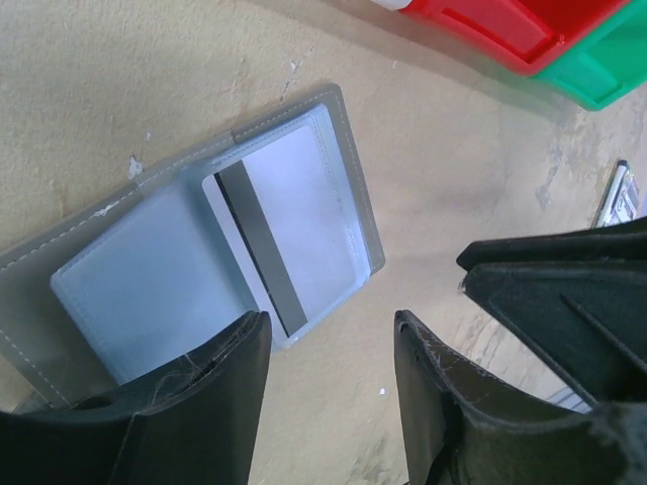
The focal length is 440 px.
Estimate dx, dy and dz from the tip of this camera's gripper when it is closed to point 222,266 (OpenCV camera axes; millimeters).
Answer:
(-43, -17, 29)

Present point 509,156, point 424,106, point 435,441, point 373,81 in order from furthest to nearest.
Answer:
point 509,156 > point 424,106 > point 373,81 > point 435,441

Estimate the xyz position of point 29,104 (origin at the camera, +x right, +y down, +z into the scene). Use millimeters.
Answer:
(-87, -41, 134)

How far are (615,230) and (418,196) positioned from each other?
11.4 cm

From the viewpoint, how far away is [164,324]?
168 mm

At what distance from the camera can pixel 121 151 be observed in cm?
15.3

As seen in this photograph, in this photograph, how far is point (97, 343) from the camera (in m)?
0.154

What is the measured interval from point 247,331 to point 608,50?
334mm

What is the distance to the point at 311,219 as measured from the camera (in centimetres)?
19.9

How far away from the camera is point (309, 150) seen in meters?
0.188

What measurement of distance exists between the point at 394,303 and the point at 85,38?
0.206m

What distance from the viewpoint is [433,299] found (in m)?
0.300

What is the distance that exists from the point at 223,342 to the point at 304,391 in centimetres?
14.4

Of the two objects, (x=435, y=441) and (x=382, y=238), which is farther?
(x=382, y=238)

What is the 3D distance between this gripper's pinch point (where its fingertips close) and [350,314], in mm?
103

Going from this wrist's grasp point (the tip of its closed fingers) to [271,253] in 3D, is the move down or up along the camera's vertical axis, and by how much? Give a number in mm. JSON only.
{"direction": "up", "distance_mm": 22}

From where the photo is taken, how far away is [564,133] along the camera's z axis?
0.370 metres

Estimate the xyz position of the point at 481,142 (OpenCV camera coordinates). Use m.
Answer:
(0.108, -0.068, 0.291)

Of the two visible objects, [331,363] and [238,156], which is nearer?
[238,156]

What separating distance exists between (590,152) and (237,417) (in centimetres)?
44.9

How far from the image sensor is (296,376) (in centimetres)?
23.3

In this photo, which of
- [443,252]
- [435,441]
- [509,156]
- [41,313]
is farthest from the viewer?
[509,156]

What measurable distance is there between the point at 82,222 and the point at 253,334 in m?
0.076

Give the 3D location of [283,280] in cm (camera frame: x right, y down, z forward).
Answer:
(-1.8, 1.7, 19.6)

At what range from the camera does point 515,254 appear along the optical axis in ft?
0.560

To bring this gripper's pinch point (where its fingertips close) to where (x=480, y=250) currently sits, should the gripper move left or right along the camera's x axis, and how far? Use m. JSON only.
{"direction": "right", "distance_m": 0.062}
